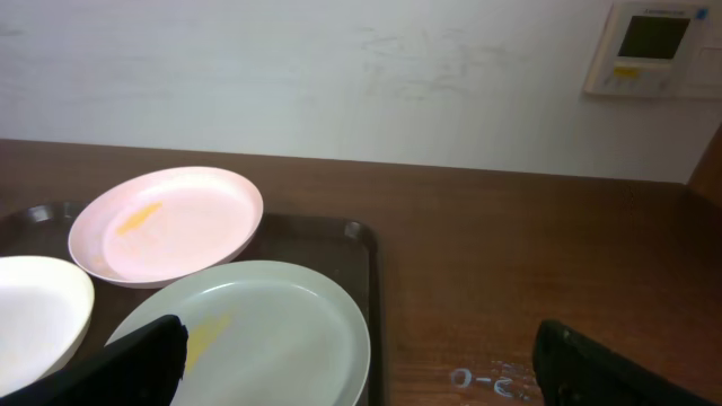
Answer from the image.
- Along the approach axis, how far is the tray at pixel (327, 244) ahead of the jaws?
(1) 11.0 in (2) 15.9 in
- 1
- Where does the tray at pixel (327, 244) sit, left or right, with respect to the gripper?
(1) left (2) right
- 1
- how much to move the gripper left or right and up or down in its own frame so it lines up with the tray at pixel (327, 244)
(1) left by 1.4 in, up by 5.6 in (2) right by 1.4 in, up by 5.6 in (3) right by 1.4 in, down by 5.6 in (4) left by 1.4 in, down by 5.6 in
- 4
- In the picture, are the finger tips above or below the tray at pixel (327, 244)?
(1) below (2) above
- 1
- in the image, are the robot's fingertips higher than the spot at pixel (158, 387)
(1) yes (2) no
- 1
